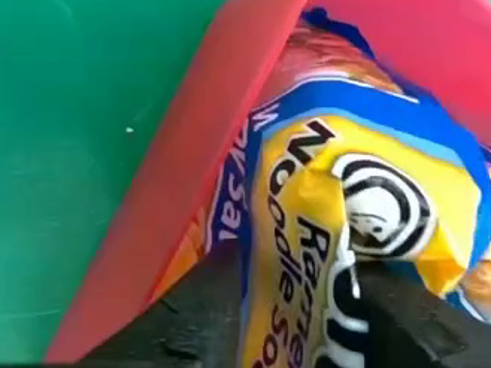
Prompt: Where does the red bin seen at <173, 140> lie vertically with respect to the gripper's line of approach, according to the wrist camera?
Response: Up: 0.019 metres

Prompt: How far must the end effector move forward until its tips are level with the red bin seen at <173, 140>?
1: 0.075 metres
2: 0.035 metres
3: 0.343 metres
4: 0.161 metres
Response: 2

Prompt: Is the blue-edged packet seen at <400, 215> right of the gripper or left of it?
1: left
2: right
Response: 2

